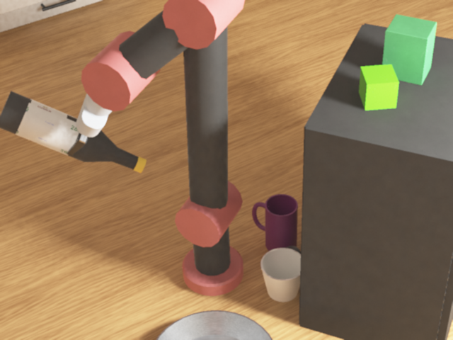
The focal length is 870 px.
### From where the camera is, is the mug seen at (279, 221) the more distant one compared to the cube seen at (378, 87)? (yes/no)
Yes

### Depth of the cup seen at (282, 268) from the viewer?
1.78 metres

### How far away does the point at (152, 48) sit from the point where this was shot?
1.40 metres

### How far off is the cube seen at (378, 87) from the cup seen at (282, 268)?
0.53 metres

